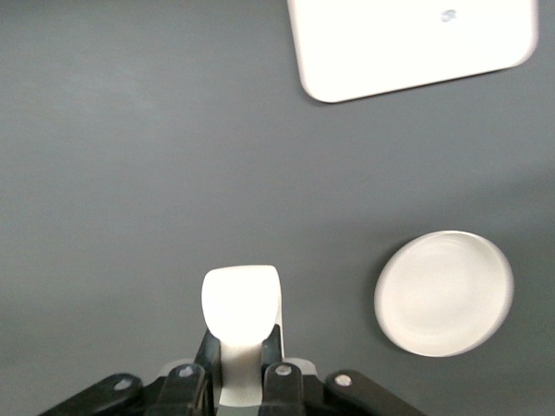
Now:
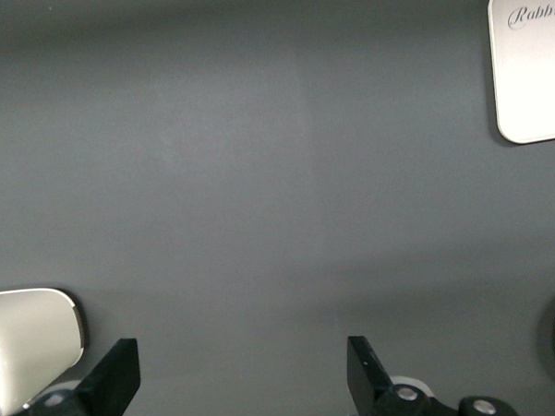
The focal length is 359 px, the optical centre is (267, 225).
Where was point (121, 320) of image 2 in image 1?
out of view
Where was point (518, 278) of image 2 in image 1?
[339, 242]
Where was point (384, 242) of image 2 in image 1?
[197, 213]
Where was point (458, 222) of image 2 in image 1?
[272, 188]
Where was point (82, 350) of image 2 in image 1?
out of view
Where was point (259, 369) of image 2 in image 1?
[85, 352]
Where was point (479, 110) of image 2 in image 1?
[283, 65]
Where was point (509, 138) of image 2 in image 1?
[316, 98]
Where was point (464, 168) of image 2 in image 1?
[274, 130]
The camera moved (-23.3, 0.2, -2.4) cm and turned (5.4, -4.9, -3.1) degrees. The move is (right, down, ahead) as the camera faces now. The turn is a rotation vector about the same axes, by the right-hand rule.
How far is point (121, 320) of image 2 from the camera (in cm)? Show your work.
In image 1: out of view, so can't triangulate
Depth by eye ≈ 57.8 cm
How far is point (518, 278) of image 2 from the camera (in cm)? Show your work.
In image 1: (339, 242)
Lens distortion: small
Without the rotation = (339, 242) rotated by (-5.4, 4.9, 3.1) degrees = (370, 282)
Parallax in x = 370 - 518 = -148 px
Pixels from centre = 370 - 267 = 103 px
Depth = (focal length * move right - pixels from centre * move ahead) / parallax = (359 * (-23.3) - 103 * (-2.4)) / (-148) = (-8364.7 - (-247.2)) / (-148) = -8117.5 / (-148) = 54.8 cm
